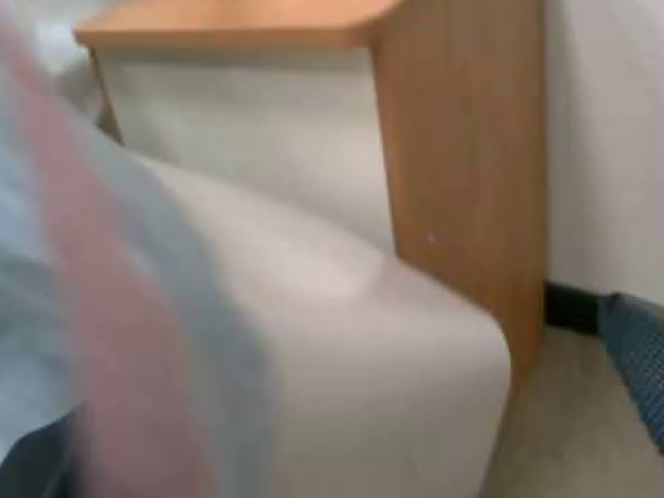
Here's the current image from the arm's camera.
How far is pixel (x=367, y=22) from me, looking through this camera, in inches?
15in
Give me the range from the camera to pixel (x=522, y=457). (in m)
0.70m
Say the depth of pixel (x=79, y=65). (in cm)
67cm
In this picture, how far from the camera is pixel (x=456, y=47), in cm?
47cm
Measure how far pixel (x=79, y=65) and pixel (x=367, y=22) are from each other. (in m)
0.44m
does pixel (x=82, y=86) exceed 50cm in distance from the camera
yes
